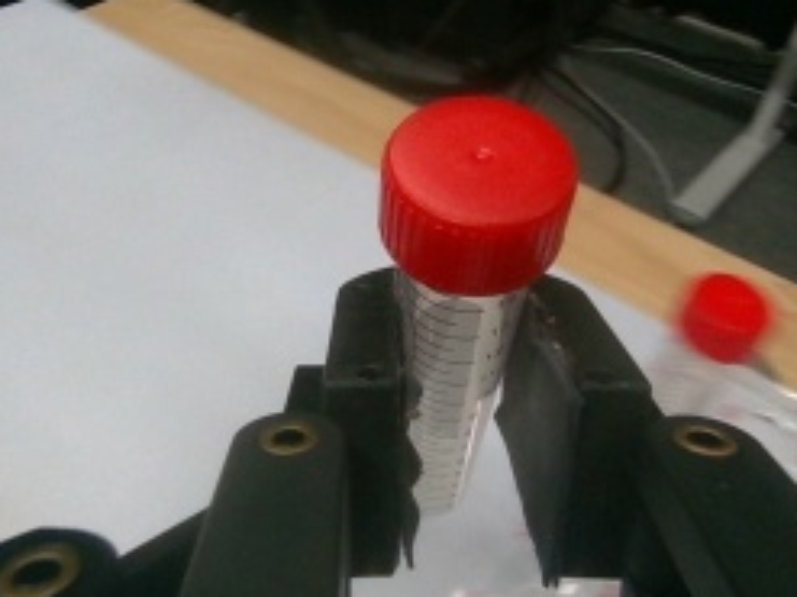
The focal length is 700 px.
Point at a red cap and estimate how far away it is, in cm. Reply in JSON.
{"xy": [479, 162], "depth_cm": 6.6}
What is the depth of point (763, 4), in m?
1.890
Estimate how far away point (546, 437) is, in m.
0.083
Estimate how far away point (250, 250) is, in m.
0.355
